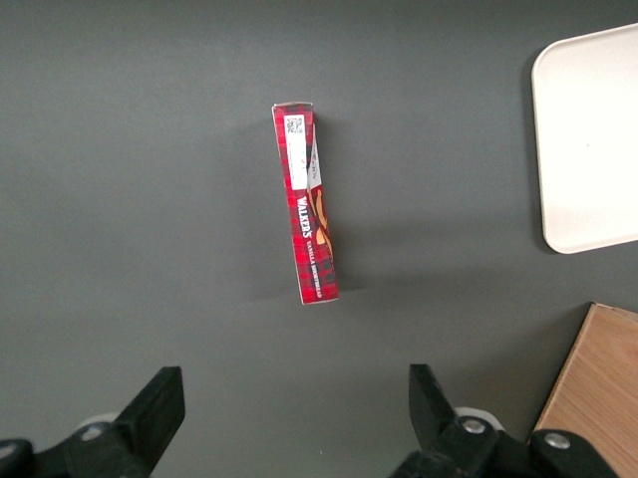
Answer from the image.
Which is further into the scene, the tray at (587,139) or the box at (308,217)?
the tray
wondering how long the box at (308,217) is
No need to be exact.
23 centimeters
Work out how far the tray at (587,139) is from the box at (308,217). No need to be exact.
37 centimeters
